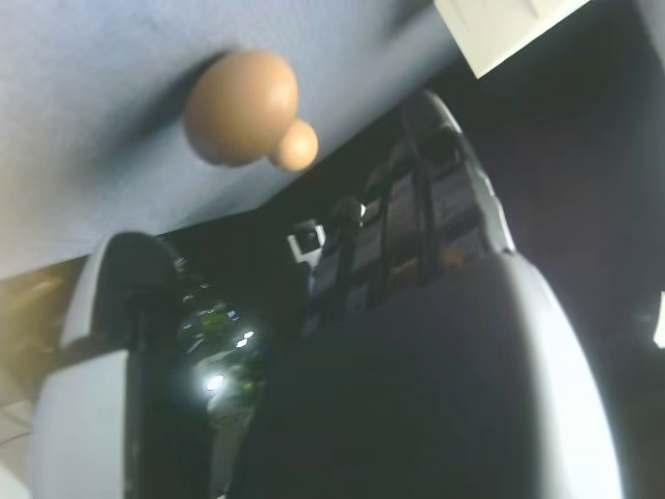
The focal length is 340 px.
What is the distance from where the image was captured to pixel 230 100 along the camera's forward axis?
0.130 metres

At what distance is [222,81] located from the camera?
0.427 feet

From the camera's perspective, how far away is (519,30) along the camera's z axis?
20.4 centimetres

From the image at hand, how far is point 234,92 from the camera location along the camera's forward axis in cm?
13.0
